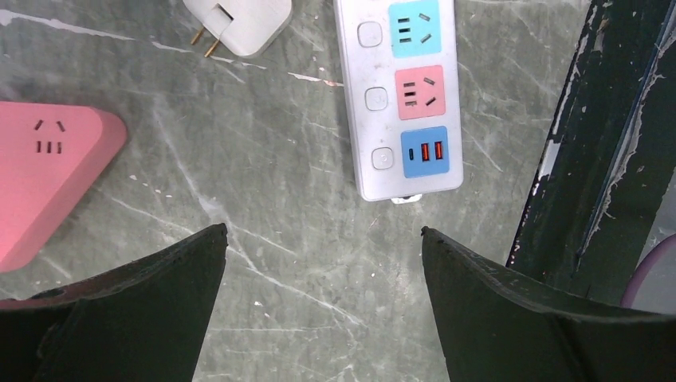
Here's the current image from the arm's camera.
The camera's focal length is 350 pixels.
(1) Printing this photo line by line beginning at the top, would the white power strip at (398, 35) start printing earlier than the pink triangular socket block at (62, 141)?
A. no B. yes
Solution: B
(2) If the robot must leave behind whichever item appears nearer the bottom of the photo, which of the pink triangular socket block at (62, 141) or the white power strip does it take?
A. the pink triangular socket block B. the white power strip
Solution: B
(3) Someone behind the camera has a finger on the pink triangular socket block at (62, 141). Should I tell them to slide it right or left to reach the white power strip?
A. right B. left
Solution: A
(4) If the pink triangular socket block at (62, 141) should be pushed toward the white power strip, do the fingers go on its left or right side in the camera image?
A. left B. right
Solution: A
